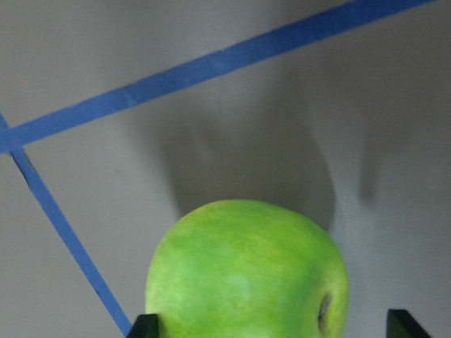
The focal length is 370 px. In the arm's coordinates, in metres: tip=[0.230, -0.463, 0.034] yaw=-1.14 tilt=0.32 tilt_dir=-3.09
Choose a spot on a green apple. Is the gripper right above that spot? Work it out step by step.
Green apple: at (248, 287)
Spot straight below the gripper: (270, 318)
Offset right in the picture ≈ -0.009 m
Offset up in the picture ≈ 0.029 m
Picture right, in the arm's axes = (cos(yaw), sin(yaw)) = (cos(-1.14), sin(-1.14)) = (0.418, -0.909)
Picture up, in the arm's axes = (-sin(yaw), cos(yaw)) = (0.909, 0.418)
Move = offset right · picture right + offset up · picture up = -0.009 · (0.418, -0.909) + 0.029 · (0.909, 0.418) = (0.023, 0.020) m
Goal = tip + move = (0.230, -0.463) + (0.023, 0.020) = (0.253, -0.443) m
Distance to move = √(0.023² + 0.020²) = 0.030 m
Lined up (within 0.02 m)? 0.030 ≥ 0.02, so no
